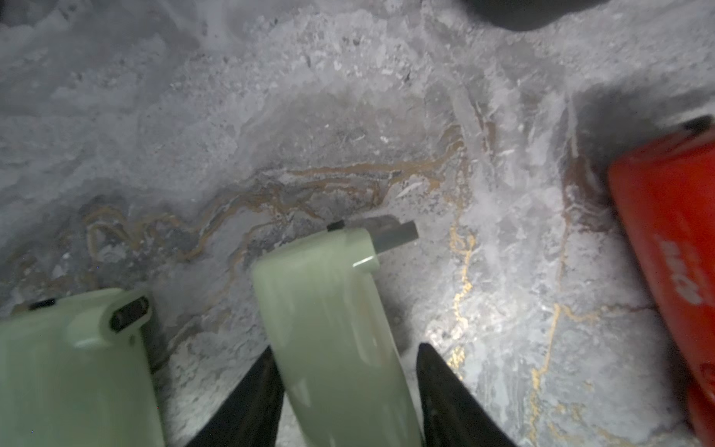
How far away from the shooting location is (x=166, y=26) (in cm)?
8.9

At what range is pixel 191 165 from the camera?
3.77 inches

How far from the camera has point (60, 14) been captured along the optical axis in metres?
0.088

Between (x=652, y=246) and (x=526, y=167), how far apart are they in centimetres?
4.4

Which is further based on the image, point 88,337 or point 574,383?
point 574,383

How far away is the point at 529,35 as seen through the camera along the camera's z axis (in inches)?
3.63

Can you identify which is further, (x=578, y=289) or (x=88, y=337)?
(x=578, y=289)

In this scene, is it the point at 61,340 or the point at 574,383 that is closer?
the point at 61,340

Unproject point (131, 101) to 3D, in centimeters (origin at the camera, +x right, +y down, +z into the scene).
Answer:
(-8.4, -4.3, 9.2)

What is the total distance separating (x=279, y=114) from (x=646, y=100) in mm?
135

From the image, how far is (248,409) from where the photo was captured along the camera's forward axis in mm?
70

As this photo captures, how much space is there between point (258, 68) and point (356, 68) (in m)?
0.036

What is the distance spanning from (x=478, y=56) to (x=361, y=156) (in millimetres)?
54

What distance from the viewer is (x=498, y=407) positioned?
0.360ft

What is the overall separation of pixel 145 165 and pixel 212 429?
0.087 m

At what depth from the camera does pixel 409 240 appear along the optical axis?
0.092 metres

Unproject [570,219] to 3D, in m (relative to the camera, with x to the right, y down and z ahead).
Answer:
(0.081, -0.002, 0.100)

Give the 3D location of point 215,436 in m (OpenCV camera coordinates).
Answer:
(-0.034, 0.047, 0.063)

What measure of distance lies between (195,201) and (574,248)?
14.6cm

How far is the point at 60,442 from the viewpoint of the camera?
0.251 feet

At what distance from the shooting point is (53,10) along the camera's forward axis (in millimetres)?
88
